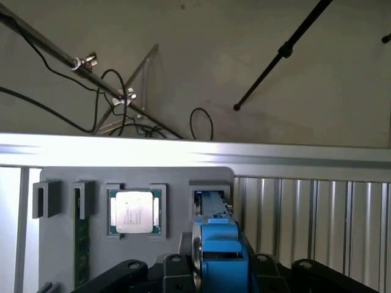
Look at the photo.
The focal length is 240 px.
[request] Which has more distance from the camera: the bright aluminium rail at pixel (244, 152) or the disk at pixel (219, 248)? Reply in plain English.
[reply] Between the disk at pixel (219, 248) and the bright aluminium rail at pixel (244, 152), the greater distance from the camera belongs to the bright aluminium rail.
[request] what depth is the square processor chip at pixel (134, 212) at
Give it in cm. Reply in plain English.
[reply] In camera coordinates, the square processor chip at pixel (134, 212) has a depth of 24.1 centimetres.
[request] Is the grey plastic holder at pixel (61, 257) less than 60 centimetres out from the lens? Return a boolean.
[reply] true
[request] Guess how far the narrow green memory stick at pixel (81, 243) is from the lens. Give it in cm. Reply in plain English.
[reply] The camera sees the narrow green memory stick at pixel (81, 243) at a depth of 24.5 centimetres.
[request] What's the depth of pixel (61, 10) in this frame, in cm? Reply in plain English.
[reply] The estimated depth of pixel (61, 10) from the camera is 111.2 centimetres.
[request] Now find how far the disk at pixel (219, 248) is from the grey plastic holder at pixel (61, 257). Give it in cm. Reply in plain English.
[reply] The distance separating the grey plastic holder at pixel (61, 257) and the disk at pixel (219, 248) is roughly 22.6 centimetres.
